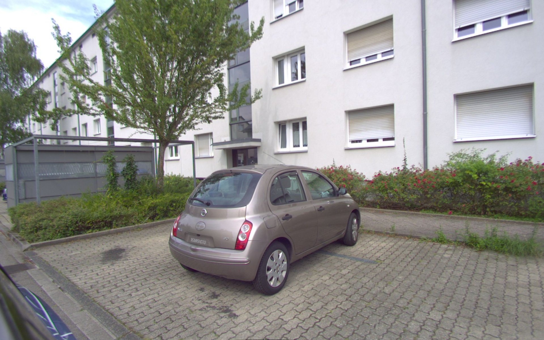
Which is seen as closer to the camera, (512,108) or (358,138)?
(512,108)

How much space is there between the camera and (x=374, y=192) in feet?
31.7

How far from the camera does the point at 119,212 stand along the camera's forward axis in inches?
276

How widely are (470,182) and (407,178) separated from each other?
56.1 inches

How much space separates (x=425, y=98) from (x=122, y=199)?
30.5 feet

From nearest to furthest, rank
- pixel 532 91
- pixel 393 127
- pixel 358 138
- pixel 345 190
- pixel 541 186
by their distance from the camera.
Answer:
pixel 345 190
pixel 541 186
pixel 532 91
pixel 393 127
pixel 358 138

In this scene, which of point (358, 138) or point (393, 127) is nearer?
point (393, 127)

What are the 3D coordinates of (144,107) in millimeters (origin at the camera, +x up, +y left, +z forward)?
(1641, 3418, 7803)

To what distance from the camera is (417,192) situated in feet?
24.4

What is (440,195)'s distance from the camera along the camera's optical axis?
706cm

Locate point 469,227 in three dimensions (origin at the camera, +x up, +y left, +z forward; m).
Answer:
(-1.15, -4.07, 5.72)

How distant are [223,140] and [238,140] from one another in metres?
2.04

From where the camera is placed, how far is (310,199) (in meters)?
4.06

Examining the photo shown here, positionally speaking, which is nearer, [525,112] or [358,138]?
[525,112]

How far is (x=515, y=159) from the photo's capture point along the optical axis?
24.0 ft

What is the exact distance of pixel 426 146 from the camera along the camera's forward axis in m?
8.66

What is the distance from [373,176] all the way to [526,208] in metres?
3.97

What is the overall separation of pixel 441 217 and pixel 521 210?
5.09 feet

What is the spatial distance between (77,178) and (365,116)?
1044 centimetres

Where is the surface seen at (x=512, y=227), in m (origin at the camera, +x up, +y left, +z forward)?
(-1.13, -4.87, 5.63)

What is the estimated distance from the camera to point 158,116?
27.3ft

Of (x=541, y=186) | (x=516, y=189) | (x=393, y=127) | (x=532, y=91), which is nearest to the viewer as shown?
(x=541, y=186)

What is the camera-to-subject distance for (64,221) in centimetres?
612
